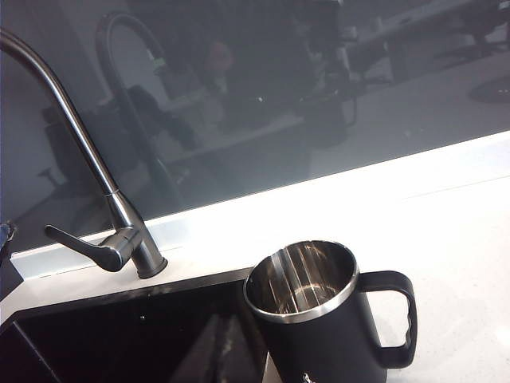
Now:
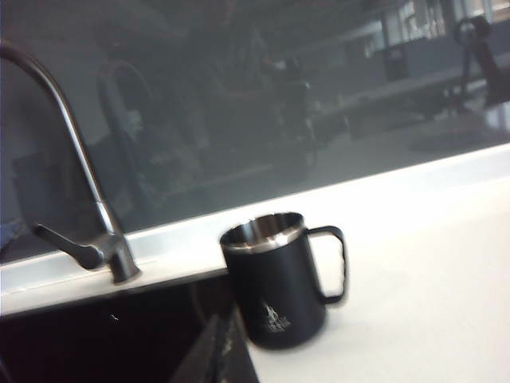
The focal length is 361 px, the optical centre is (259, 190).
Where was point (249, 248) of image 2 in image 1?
[285, 316]
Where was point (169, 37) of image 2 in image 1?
out of view
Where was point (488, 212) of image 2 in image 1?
out of view
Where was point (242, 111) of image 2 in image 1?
[268, 76]
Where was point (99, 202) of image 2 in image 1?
[110, 194]
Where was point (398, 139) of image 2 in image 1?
[467, 102]
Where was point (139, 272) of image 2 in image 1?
[165, 262]
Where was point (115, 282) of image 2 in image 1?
[140, 274]
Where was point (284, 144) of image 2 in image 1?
[320, 115]
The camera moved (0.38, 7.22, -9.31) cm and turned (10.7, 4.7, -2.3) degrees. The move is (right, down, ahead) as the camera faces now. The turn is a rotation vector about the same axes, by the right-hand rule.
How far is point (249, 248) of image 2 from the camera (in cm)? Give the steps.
In image 1: (285, 316)
Lens distortion: small
Corrected for the turn = (285, 316) rotated by (-10.7, -4.7, 2.3) degrees = (249, 398)
Shift in y = 398 - 248 = 150 px
Pixels from centre = 398 - 190 = 208 px
Depth = (focal length × move down - pixels from centre × move ahead) / shift = (361 × 7.22 - 208 × (-9.31)) / 150 = (2606.42 - (-1936.48)) / 150 = 4542.9 / 150 = 30.3 cm
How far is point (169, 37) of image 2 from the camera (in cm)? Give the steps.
In image 1: out of view, so can't triangulate
Depth by eye ≈ 59.2 cm
